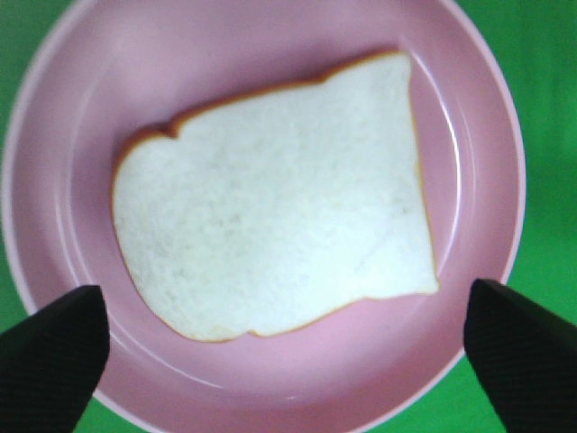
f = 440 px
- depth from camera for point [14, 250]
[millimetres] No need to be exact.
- approximately 161 millimetres
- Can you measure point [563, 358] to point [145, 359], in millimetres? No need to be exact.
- approximately 165 millimetres
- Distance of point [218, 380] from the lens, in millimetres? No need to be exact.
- approximately 212 millimetres
